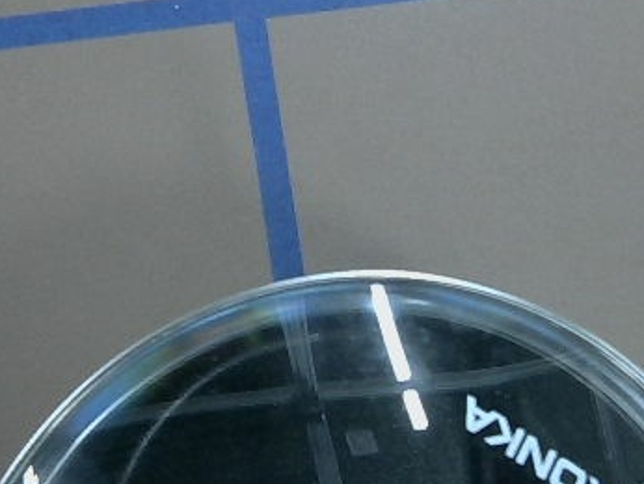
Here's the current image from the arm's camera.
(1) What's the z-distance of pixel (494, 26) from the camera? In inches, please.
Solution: 11.4
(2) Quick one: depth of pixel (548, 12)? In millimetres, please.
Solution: 290
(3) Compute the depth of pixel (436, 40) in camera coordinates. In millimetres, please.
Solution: 287
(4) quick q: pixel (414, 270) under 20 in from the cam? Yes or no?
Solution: yes
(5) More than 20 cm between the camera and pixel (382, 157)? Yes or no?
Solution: yes
